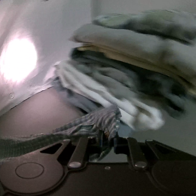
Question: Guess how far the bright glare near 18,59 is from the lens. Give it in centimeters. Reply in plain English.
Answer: Close to 37.0 cm.

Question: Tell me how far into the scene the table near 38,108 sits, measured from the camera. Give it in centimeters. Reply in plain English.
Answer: I'd estimate 37.1 cm.

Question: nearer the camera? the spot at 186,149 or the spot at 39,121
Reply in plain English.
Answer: The spot at 186,149 is nearer the lens.

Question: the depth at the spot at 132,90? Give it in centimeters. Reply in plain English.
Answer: Close to 18.3 cm.

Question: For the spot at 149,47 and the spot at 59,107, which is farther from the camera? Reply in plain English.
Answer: The spot at 59,107.

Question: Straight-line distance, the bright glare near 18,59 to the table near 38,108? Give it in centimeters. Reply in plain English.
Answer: My estimate is 23.9 cm.

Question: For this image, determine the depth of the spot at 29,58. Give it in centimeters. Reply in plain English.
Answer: Somewhere near 40.5 cm.

